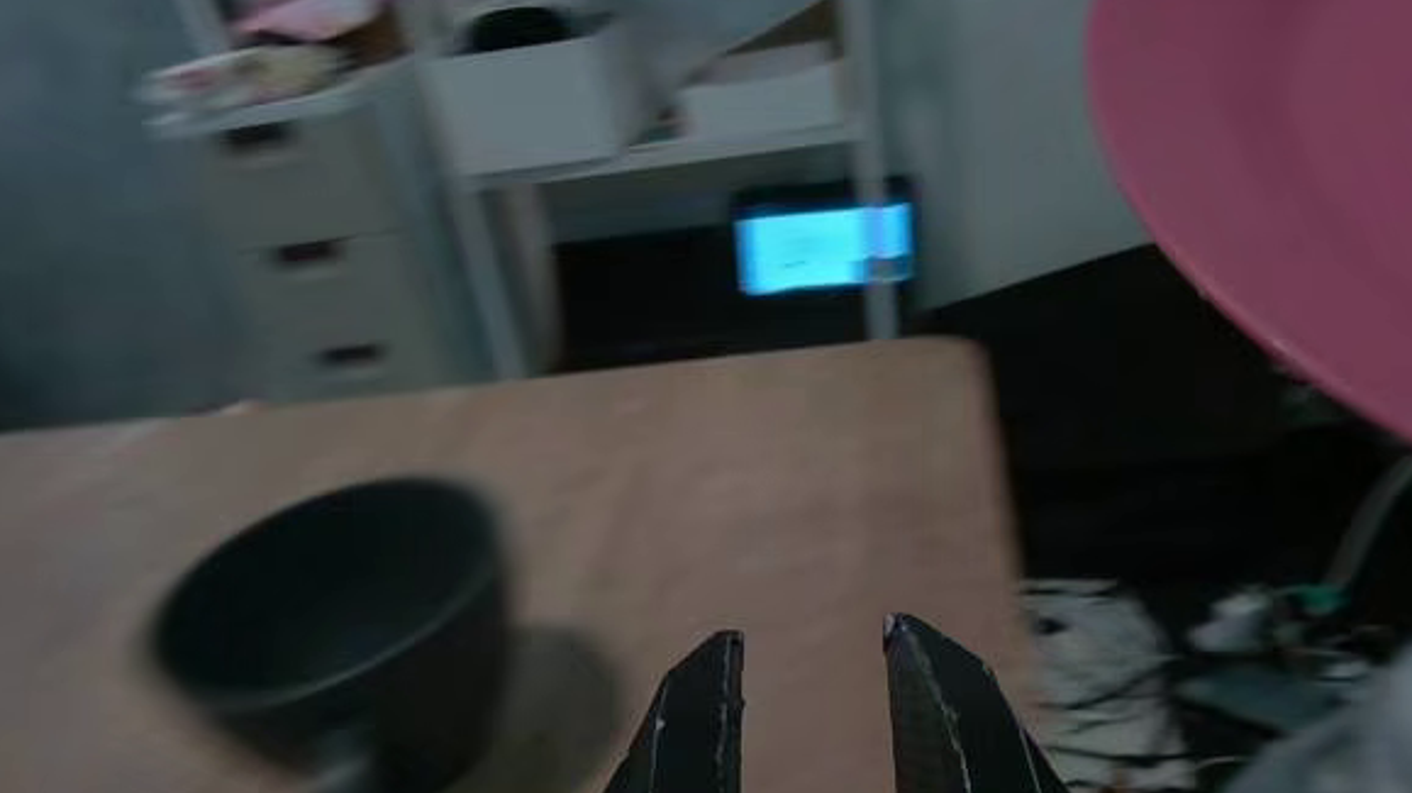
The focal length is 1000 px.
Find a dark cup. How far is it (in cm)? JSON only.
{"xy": [371, 679], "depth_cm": 25.8}
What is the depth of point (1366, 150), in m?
0.163
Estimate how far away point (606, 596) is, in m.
0.394
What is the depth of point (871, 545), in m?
0.390
